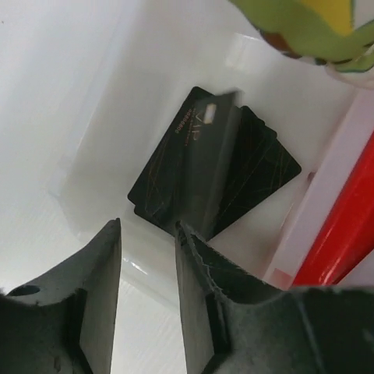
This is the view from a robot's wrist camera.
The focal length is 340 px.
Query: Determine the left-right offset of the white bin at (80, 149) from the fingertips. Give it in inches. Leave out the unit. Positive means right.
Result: -1.3
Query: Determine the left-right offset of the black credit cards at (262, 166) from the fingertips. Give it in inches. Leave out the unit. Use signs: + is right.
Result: 2.7
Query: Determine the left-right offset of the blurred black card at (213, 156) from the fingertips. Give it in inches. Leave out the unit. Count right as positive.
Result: 1.6
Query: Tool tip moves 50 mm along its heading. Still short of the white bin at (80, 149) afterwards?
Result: No
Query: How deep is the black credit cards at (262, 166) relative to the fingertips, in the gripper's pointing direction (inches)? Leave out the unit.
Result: 2.2
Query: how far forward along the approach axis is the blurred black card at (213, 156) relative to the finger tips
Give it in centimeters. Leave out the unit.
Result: 6.7
